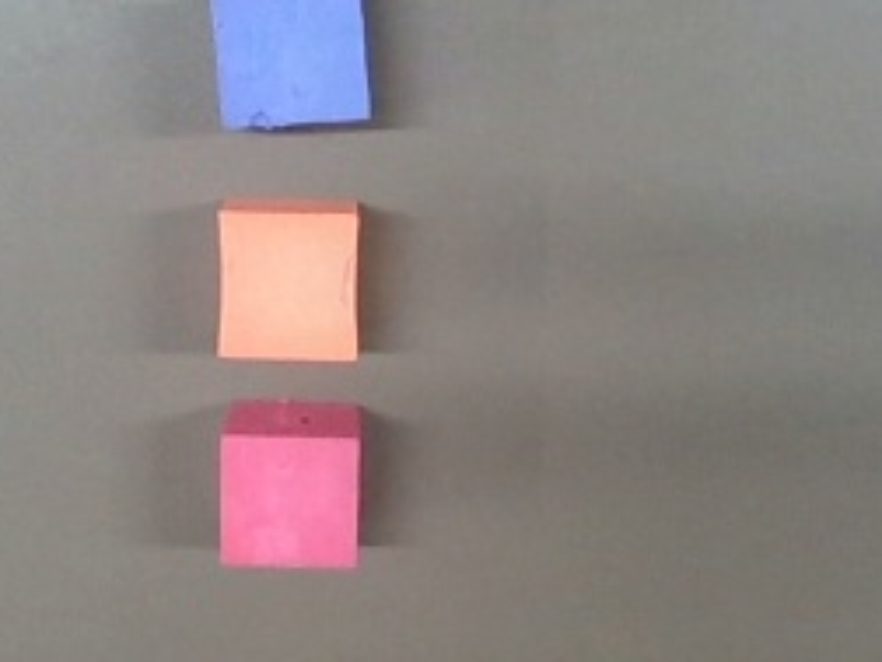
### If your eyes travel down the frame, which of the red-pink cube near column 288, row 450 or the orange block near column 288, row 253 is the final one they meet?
The red-pink cube.

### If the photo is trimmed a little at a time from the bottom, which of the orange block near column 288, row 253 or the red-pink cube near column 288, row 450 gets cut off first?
The red-pink cube.

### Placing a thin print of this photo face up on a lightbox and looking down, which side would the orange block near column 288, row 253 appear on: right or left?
Left.

